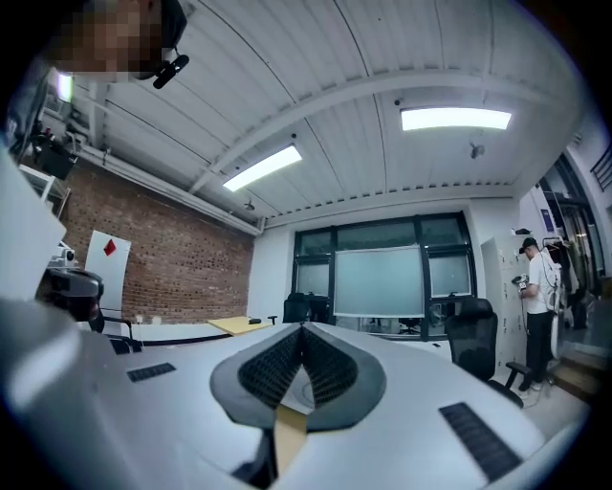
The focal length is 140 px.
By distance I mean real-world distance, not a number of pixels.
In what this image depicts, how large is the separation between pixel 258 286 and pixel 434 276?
3.615 m

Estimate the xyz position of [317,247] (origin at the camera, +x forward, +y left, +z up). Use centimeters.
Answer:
(327.5, -34.3, 8.3)

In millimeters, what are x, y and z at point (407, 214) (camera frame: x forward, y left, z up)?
(2379, -1999, 691)

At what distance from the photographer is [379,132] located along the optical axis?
4.213 ft

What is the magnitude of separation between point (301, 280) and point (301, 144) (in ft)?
8.523

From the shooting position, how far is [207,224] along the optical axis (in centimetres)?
269.9

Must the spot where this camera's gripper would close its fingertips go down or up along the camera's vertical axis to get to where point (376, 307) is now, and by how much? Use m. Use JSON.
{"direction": "down", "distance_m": 0.967}

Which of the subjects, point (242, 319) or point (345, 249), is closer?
point (242, 319)

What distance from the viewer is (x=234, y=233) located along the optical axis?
3284 mm

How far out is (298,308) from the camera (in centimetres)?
260.9

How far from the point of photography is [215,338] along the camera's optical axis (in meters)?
2.518

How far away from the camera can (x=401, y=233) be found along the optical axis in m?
2.501

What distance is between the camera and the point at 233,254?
3.222 metres

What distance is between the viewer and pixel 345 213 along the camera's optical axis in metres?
2.700

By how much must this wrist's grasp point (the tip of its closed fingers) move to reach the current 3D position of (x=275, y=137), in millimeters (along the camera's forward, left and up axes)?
(1382, 319, 1434)

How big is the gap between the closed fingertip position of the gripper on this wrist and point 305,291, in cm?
314.0

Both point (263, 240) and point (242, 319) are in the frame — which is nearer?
point (242, 319)

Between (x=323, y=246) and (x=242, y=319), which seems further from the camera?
(x=323, y=246)

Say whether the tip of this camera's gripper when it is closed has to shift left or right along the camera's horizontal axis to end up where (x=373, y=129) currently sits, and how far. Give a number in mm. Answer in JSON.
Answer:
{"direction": "right", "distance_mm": 805}

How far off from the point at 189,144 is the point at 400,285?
3.963 meters

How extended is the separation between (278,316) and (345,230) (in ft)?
7.633

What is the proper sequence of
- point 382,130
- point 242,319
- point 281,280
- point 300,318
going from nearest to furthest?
point 382,130 < point 242,319 < point 300,318 < point 281,280

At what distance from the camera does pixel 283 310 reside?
9.485ft

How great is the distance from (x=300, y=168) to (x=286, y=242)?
5.541 feet

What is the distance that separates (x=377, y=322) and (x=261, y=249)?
3014 mm

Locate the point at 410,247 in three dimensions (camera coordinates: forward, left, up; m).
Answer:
(2.321, -1.985, 0.069)

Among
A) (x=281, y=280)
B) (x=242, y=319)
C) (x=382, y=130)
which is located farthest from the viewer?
(x=281, y=280)
